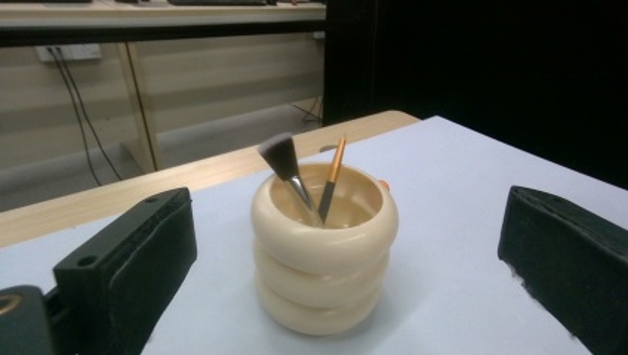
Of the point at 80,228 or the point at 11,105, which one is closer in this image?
the point at 80,228

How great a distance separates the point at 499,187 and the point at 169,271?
0.45m

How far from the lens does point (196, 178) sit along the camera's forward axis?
16.99 inches

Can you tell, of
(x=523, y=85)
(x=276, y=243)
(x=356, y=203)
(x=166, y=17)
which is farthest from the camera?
(x=166, y=17)

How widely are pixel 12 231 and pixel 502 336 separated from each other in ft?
1.52

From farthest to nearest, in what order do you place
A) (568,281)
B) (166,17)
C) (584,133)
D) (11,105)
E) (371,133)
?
1. (166,17)
2. (11,105)
3. (584,133)
4. (371,133)
5. (568,281)

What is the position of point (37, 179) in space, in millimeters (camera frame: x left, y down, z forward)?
(1087, 8, 1252)

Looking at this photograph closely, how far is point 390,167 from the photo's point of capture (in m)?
0.45

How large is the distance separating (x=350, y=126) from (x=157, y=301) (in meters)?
0.56

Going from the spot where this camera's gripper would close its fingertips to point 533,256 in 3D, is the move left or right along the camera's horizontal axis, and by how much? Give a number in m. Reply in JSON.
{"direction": "right", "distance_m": 0.045}

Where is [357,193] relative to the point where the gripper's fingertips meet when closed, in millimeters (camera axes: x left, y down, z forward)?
(-24, 4, 138)

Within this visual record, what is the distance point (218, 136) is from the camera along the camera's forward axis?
1.82m

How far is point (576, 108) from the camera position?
2.793 feet

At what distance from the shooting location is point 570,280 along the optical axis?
7.0cm

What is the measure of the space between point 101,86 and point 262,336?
1.31m

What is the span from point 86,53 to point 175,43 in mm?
327

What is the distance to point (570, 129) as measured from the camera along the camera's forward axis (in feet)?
2.87

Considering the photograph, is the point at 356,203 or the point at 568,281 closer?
the point at 568,281

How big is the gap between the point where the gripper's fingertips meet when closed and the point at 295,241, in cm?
8.5

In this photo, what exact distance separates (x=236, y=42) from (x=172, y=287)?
62.77 inches

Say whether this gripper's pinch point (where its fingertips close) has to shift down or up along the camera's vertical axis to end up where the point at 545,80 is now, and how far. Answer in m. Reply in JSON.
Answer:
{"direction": "up", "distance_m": 0.280}

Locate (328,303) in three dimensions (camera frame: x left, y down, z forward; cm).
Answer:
(-0.9, 8.3, 21.1)

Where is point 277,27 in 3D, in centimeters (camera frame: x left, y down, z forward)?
(13.0, -53.5, 113.6)

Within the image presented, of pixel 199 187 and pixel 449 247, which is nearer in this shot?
pixel 449 247

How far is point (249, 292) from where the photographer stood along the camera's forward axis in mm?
264

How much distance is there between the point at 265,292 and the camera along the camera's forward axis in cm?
23.4

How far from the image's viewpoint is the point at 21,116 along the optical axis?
1070 mm
